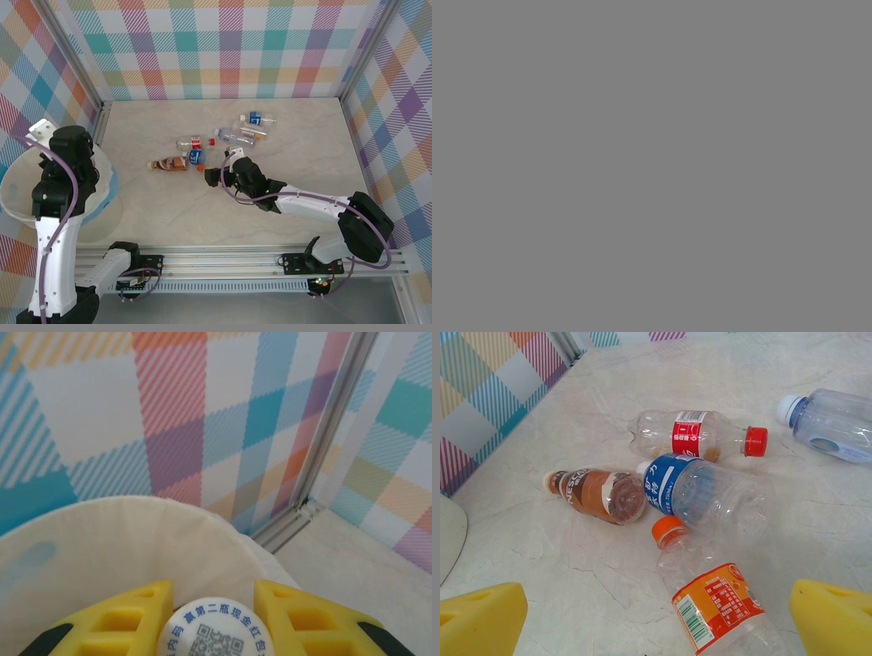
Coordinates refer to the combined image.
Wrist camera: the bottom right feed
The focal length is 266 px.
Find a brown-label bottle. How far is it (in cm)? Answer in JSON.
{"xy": [598, 494], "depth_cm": 26.9}
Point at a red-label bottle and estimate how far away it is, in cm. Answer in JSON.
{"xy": [700, 437], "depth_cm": 27.7}
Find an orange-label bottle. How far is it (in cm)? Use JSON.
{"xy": [717, 603], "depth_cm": 17.9}
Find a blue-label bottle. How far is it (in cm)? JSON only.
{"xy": [700, 494], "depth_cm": 22.7}
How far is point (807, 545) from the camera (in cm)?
23.2
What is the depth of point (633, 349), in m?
0.570
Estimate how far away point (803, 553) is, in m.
0.229
